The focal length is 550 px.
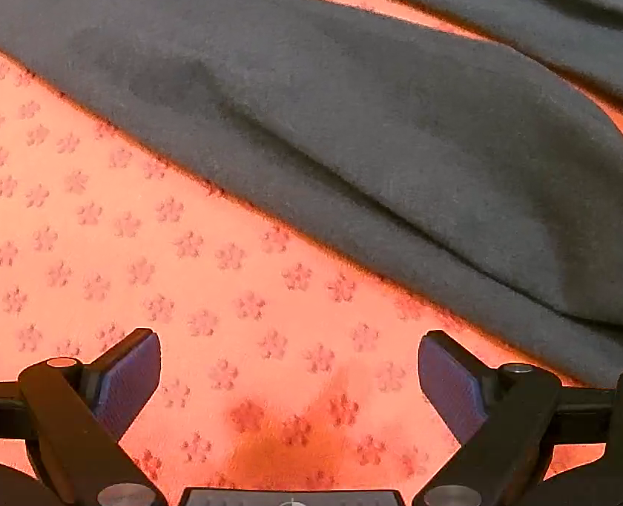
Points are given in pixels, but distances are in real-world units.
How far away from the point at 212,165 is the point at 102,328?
8.1cm

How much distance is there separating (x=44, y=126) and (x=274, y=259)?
127 millimetres

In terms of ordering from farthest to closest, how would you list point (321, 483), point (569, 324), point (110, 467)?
point (569, 324)
point (321, 483)
point (110, 467)

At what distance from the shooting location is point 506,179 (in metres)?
0.231

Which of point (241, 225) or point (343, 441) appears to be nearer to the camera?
point (343, 441)

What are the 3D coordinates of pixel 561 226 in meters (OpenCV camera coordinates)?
(0.105, -0.010, 0.219)

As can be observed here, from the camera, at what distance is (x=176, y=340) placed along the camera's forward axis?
0.204 m

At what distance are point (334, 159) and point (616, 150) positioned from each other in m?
0.120

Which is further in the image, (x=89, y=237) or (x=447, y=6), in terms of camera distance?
(x=447, y=6)

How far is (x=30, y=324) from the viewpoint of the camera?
0.200m

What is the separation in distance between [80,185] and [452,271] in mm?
161

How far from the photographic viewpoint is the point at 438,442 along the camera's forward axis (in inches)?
7.74

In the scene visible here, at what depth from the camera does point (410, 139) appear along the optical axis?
241 millimetres

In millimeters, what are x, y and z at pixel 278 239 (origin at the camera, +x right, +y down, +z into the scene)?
(-13, -5, 225)

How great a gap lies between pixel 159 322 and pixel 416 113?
0.142 m

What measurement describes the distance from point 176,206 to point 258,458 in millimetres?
106

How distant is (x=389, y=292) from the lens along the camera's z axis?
0.220m

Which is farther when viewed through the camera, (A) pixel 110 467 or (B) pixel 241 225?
(B) pixel 241 225

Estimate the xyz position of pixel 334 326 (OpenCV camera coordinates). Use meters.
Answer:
(0.009, 0.028, 0.212)

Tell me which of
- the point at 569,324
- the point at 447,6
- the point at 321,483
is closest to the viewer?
the point at 321,483

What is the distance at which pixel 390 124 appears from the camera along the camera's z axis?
0.243 meters

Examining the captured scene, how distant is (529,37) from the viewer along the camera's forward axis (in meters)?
0.280

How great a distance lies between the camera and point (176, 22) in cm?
26.3
